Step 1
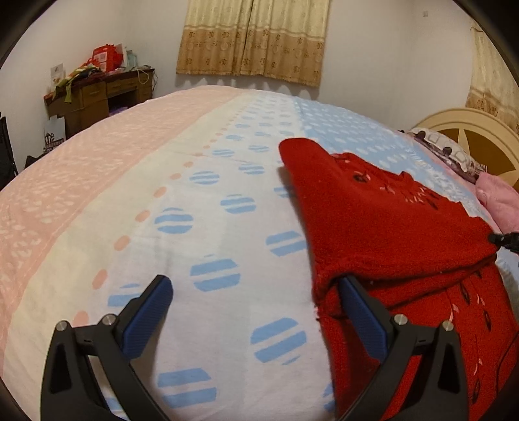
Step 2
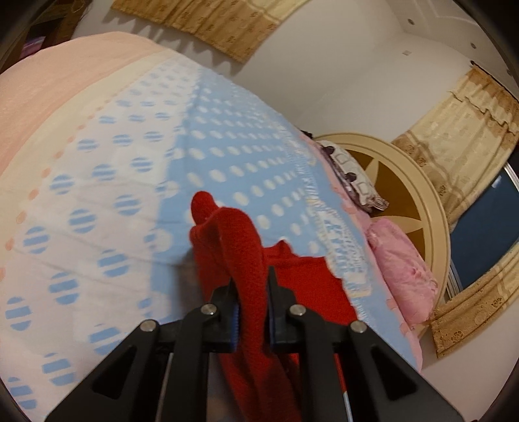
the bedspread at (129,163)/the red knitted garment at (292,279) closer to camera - the bedspread
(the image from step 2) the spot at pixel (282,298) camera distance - 8.7 cm
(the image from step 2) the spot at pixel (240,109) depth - 56.7 cm
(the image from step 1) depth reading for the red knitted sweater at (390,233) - 11.2 cm
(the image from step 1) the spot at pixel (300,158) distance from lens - 17.5 cm
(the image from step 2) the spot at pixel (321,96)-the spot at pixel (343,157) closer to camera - the spot at pixel (343,157)
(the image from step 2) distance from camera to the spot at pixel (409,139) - 92.8 cm
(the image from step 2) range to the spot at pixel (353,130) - 128.3 cm
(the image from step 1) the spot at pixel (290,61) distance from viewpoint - 122.4 cm
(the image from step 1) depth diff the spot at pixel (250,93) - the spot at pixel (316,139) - 37.2 cm
